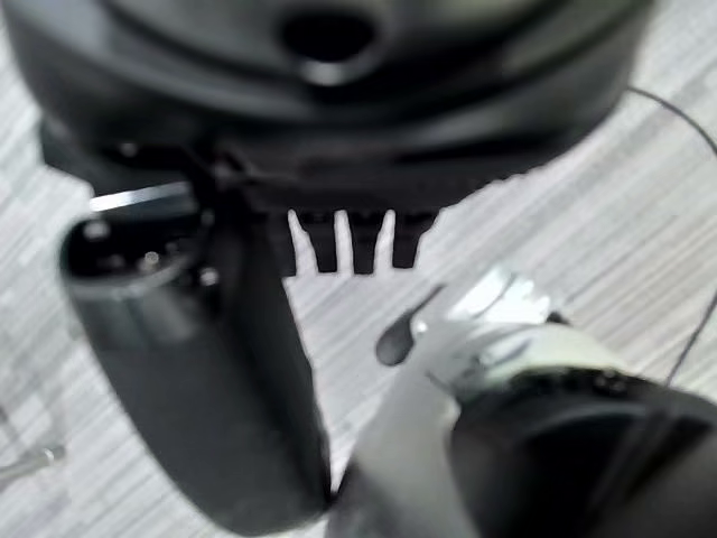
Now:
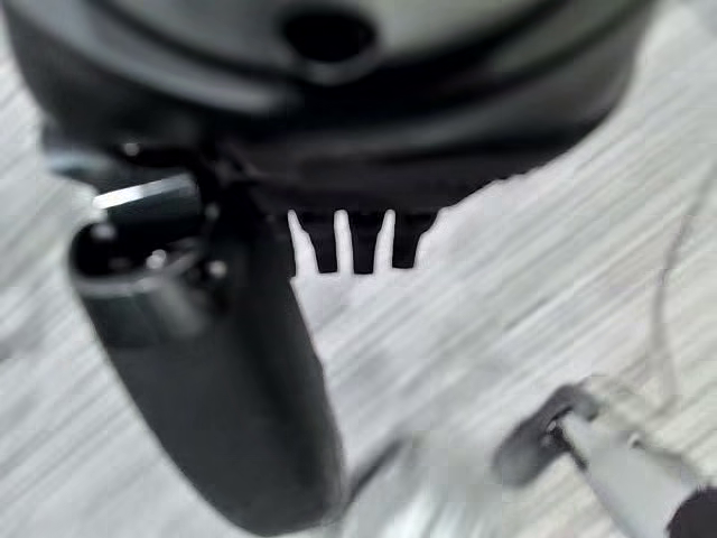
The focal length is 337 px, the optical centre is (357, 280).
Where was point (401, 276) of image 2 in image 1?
[405, 397]
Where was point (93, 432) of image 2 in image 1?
out of view
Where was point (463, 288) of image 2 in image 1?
hidden
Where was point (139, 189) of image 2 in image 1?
moved
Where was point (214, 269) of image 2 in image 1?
on the gripper
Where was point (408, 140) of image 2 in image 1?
on the gripper
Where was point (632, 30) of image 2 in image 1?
on the gripper
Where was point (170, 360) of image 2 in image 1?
on the gripper
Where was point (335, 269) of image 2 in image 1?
on the gripper
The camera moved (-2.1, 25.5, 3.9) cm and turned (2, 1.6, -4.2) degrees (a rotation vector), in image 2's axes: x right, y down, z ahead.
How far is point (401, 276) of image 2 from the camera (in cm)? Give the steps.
Same point in image 1: (405, 397)
Lens distortion: small
With the camera's turn undone = (405, 397) rotated by (-2, -1.6, 4.2) degrees = (387, 413)
Shift in y = 413 - 276 = 137 px
Pixels from centre = 413 - 280 = 133 px
Depth = (focal length * move down - pixels from centre * move ahead) / shift = (337 * 25.5 - 133 * 3.9) / 137 = (8593.5 - 518.7) / 137 = 8074.8 / 137 = 58.9 cm
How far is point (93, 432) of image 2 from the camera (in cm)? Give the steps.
Same point in image 1: out of view, so can't triangulate
Estimated depth ~ 65.6 cm
